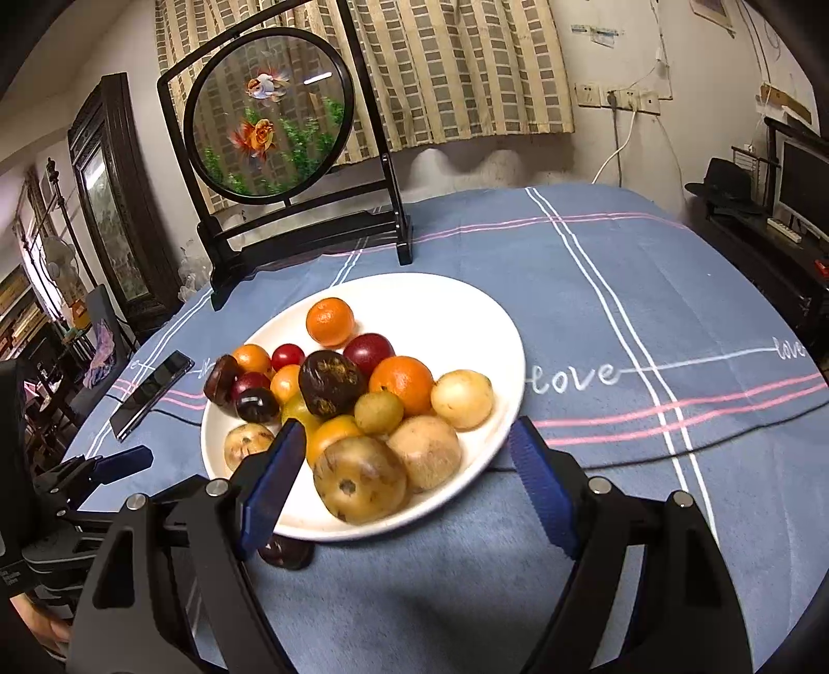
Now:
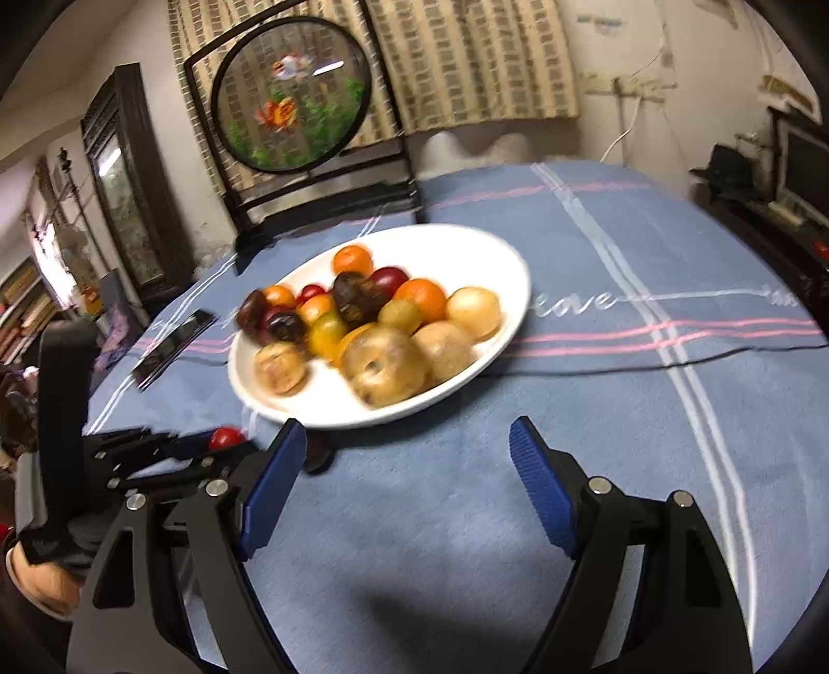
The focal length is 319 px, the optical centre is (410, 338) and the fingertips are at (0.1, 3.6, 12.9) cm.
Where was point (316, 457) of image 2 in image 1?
[294, 555]
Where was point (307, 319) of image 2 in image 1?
[280, 395]
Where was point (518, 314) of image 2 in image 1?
[514, 399]
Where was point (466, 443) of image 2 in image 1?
[449, 551]
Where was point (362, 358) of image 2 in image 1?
[334, 476]
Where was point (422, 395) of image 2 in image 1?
[400, 513]
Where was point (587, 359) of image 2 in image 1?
[588, 450]
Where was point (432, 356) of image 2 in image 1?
[414, 466]
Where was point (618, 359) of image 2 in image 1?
[620, 448]
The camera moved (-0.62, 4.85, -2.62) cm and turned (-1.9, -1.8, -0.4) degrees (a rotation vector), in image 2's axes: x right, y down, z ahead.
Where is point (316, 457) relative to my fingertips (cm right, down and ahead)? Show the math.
Match in image 1: (294, 555)
Lens distortion: too large to triangulate
Estimated depth ≈ 16.9 cm
Right of the camera ≈ -5.5 cm
Down from the camera ≈ 6.9 cm
Offset = (right, down, depth) - fingertips = (-5.5, 6.9, 16.9) - (0.1, 3.6, 12.9) = (-5.6, 3.3, 4.0) cm
If I closed now, would that point be between the fingertips? no
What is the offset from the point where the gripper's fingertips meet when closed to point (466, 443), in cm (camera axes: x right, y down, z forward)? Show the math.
Match in image 1: (449, 551)
Lens distortion: too large to triangulate
Estimated depth ≈ 16.7 cm
Right of the camera ≈ 3.0 cm
Down from the camera ≈ 5.8 cm
Offset = (right, down, depth) - fingertips = (3.0, 5.8, 16.7) - (0.1, 3.6, 12.9) = (2.9, 2.2, 3.8) cm
If I closed now, would that point be between the fingertips? no
